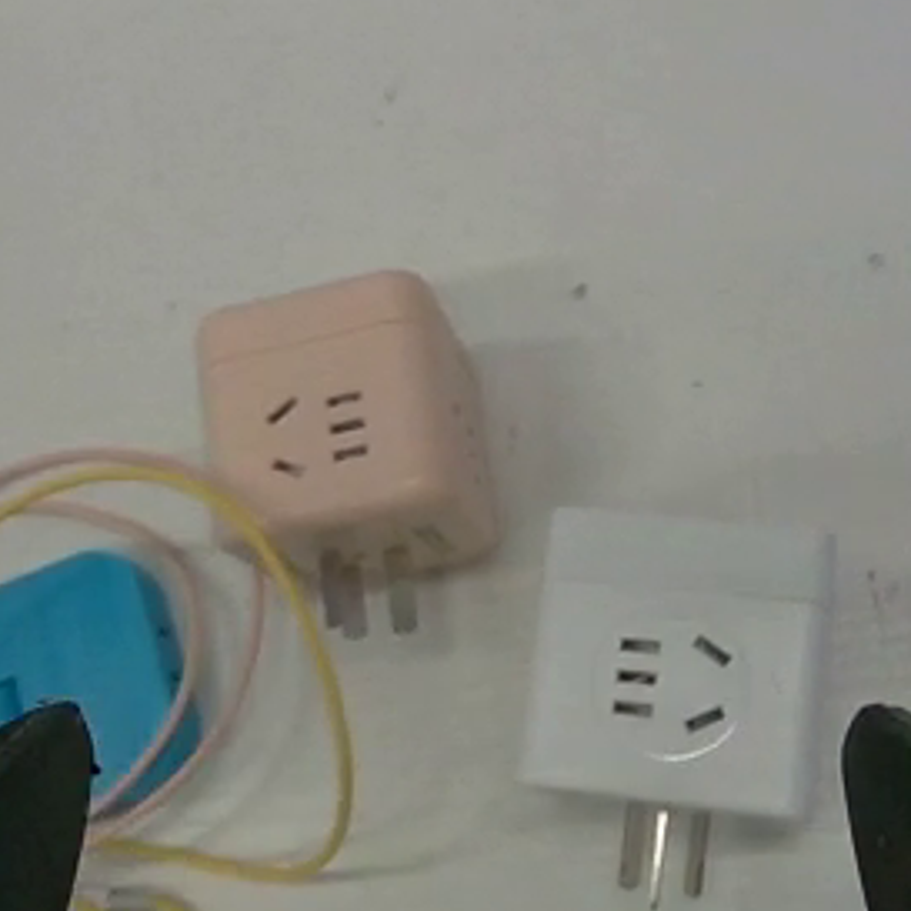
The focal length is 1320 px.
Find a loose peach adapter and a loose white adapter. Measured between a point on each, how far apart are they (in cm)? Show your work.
Loose peach adapter: pixel (342, 425), depth ≈ 28.9 cm
Loose white adapter: pixel (679, 662), depth ≈ 26.0 cm
Offset across the image ≈ 8.6 cm
Depth offset = 28.9 − 26.0 = 2.9 cm
Total distance = √(offset across the image² + depth offset²) = √(8.6² + 2.9²) = 9.1 cm
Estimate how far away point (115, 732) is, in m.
0.327
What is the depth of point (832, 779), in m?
0.306
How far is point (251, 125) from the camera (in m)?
0.377
